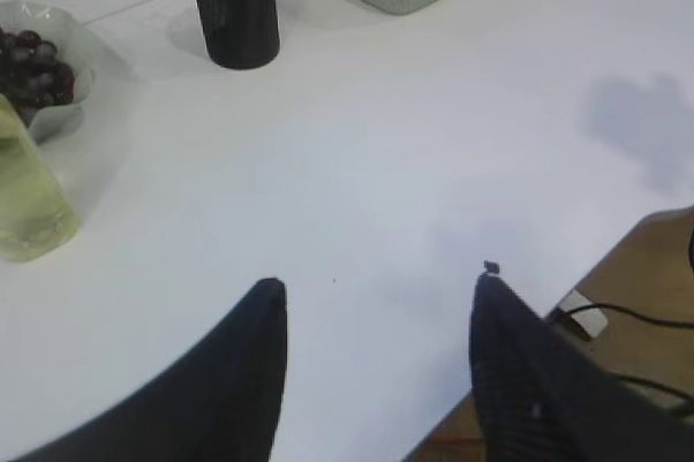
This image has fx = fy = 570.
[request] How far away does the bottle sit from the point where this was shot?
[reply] 430 millimetres.
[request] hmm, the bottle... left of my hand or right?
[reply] Left.
